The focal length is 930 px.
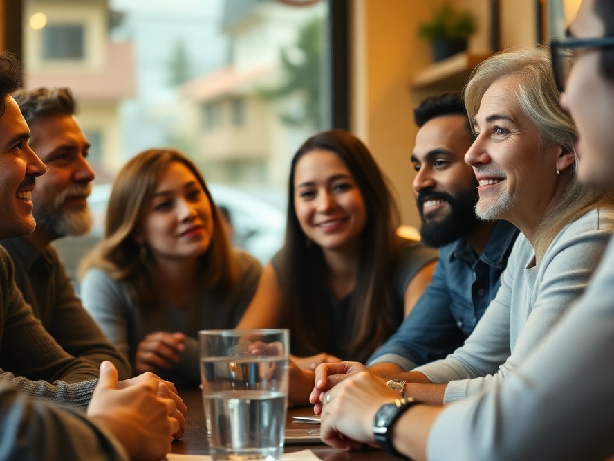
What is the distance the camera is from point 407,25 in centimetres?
478

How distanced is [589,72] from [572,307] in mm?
286

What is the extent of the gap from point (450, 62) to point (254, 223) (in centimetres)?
139

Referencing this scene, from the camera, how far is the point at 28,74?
4.69 metres

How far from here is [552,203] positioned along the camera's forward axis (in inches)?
72.1

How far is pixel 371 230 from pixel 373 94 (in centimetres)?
196

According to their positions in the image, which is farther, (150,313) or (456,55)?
(456,55)

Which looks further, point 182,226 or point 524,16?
point 524,16

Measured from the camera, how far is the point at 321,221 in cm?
286

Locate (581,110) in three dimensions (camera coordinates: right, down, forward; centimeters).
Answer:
(32, -14, 111)

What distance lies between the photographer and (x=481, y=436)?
997 mm

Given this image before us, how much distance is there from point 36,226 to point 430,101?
1.13 meters

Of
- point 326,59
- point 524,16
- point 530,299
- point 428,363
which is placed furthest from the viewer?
point 326,59

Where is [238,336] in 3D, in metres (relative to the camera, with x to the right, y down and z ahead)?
(-0.09, 0.14, 1.22)

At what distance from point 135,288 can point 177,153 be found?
469 mm

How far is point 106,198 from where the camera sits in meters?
4.77

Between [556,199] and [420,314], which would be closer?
[556,199]

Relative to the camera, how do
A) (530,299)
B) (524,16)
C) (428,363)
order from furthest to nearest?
(524,16) → (428,363) → (530,299)

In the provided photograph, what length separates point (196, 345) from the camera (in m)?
2.57

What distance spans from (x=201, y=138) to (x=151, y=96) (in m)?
0.35

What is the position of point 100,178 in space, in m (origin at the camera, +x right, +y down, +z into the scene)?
(-1.10, -0.27, 4.93)

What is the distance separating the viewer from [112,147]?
4.89 m

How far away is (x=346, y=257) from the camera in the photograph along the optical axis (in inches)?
115
